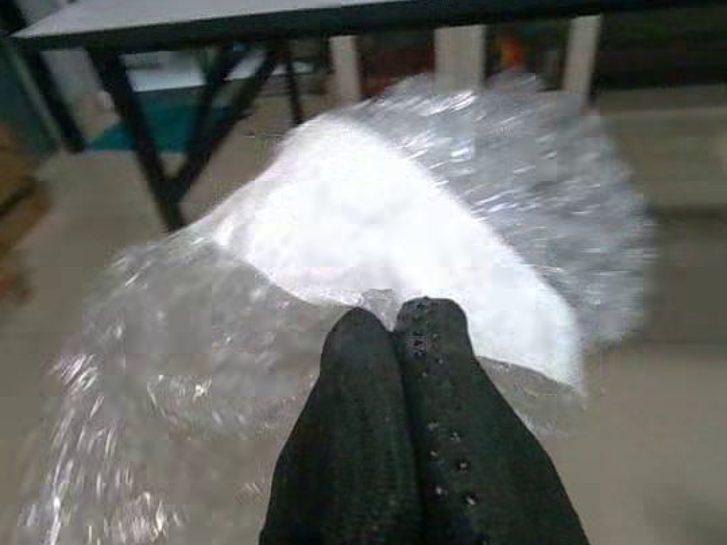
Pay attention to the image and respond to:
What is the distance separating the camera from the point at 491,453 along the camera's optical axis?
62 mm

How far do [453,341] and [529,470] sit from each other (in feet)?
0.079

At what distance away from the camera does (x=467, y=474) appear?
0.060m

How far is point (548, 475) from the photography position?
6.3 centimetres

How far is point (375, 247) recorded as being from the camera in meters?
0.118

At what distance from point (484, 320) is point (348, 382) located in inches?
2.04

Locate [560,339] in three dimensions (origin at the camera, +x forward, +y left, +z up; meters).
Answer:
(0.115, -0.041, -0.014)

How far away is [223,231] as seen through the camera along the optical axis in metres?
0.121

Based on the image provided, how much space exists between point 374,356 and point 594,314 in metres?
0.071

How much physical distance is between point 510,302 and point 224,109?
829 mm

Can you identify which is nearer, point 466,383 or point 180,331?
point 466,383

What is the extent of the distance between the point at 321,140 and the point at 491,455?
0.292ft

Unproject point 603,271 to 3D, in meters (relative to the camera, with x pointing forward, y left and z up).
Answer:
(0.127, -0.055, 0.000)

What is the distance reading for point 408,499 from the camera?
0.058 metres

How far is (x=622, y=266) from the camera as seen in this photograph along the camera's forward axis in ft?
0.424

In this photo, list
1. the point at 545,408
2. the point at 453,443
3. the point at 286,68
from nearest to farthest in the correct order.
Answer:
the point at 453,443
the point at 545,408
the point at 286,68

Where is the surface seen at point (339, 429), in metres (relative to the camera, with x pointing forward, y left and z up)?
(0.064, 0.003, -0.019)

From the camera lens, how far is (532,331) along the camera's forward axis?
116 mm

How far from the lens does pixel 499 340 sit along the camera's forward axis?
0.113 m

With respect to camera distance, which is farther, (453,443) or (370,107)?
(370,107)

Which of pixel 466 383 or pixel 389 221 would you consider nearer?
pixel 466 383

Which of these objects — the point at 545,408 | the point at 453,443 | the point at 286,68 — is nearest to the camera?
the point at 453,443

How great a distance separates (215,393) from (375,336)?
5.3 cm
